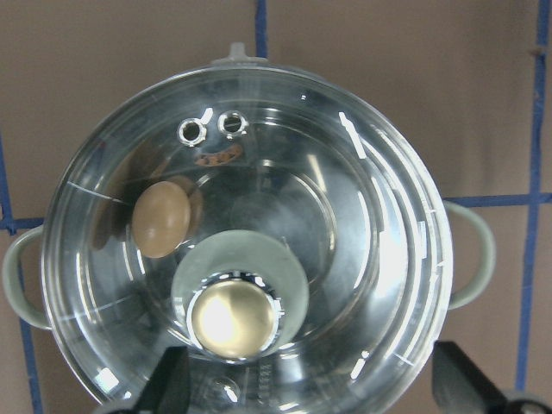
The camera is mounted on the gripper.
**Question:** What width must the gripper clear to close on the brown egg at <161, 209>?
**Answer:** ~4 centimeters.

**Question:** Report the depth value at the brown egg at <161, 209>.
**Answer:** ~29 centimeters.

